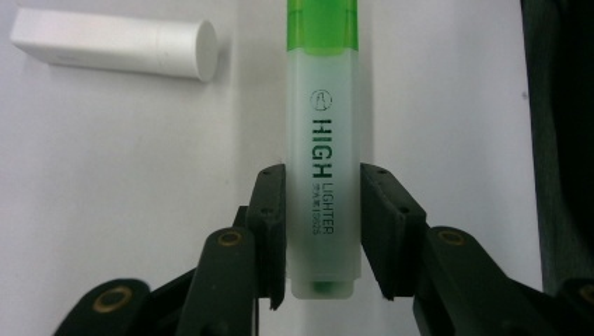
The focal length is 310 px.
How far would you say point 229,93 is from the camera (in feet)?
0.50

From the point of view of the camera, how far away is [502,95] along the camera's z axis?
14.9 cm

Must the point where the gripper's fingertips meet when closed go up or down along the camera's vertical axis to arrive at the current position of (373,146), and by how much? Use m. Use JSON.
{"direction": "up", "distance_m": 0.018}

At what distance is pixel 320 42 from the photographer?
0.08 meters

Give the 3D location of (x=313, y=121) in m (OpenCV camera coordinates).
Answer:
(0.004, -0.013, 0.082)

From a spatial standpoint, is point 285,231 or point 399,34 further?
point 399,34

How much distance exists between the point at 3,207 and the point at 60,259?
0.128 ft

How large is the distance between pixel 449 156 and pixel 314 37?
0.10 metres

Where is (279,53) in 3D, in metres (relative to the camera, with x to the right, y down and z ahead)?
(-0.009, -0.059, 0.155)

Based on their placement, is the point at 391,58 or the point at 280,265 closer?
the point at 280,265

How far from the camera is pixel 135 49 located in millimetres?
134

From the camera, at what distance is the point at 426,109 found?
0.487 feet

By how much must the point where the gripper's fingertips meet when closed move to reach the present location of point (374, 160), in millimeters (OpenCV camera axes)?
(27, -11, 31)

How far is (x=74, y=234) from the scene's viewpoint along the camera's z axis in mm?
141

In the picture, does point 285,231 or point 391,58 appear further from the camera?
point 391,58

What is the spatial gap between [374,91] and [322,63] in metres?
0.08

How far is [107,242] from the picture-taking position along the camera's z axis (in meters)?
0.14

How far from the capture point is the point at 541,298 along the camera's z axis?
0.198ft

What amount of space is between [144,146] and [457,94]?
0.16 metres

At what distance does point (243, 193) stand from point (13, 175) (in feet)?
0.37

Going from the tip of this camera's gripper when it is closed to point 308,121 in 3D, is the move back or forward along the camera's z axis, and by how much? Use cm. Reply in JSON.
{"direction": "back", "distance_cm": 3.2}

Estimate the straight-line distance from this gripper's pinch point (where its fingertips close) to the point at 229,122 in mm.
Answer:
63

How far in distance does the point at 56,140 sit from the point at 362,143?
5.93 inches

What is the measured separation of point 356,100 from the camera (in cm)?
8.3

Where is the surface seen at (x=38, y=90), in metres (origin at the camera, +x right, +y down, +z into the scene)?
(-0.132, -0.040, 0.155)
